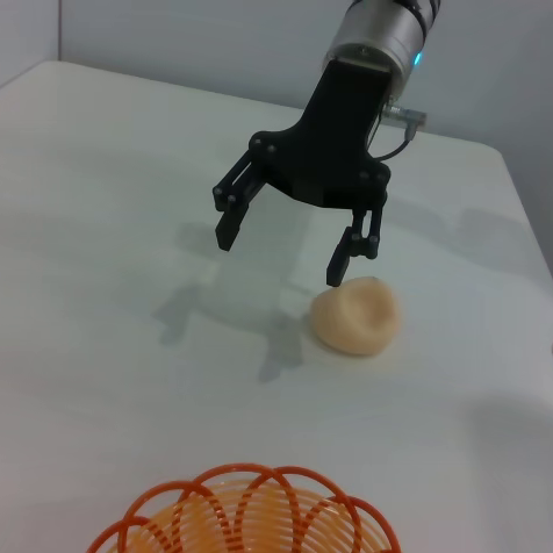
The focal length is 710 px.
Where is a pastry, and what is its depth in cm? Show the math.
Position in the image: (356, 317)
Edge pixels: (309, 316), (400, 316)
Size in the image = 400 - 309 = 91 px
True size: about 6.6 cm
Depth = focal length * true size / size in the image = 710 * 6.6 / 91 = 51.5 cm
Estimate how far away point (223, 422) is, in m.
0.44
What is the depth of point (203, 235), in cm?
61.3
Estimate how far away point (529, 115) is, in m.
0.88
